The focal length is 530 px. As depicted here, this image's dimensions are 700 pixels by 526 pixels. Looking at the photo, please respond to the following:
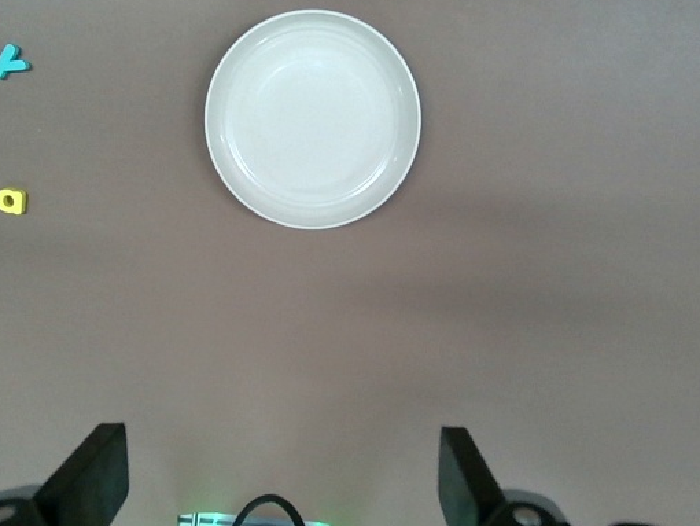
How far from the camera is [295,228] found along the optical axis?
0.541 meters

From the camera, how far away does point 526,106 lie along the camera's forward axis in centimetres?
51.5

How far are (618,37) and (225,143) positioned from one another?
0.381 metres

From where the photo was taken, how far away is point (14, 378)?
1.902 feet

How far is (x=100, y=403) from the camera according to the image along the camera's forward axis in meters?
0.600

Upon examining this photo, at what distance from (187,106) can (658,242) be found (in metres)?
0.507

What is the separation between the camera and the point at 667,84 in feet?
1.704

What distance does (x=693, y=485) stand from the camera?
716 mm

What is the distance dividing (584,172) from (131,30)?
457 mm

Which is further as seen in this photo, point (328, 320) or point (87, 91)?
point (328, 320)

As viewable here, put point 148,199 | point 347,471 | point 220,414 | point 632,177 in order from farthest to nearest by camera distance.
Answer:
point 347,471, point 220,414, point 632,177, point 148,199

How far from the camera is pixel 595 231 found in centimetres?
57.0

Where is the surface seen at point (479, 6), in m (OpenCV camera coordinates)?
(0.117, -0.233, 0.478)

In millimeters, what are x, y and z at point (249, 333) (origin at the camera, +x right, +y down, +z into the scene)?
(-111, 77, 581)

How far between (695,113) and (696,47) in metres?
0.062

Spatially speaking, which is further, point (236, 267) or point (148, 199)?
point (236, 267)

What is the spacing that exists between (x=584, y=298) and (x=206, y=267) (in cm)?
41.2

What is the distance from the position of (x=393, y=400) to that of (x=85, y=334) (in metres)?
0.354

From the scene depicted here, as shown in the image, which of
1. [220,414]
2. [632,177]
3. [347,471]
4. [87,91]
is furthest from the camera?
[347,471]

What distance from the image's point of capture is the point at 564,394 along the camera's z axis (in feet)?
2.116

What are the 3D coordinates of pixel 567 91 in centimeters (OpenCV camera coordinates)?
(20.8, -16.5, 51.3)

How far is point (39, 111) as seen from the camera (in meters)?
0.477
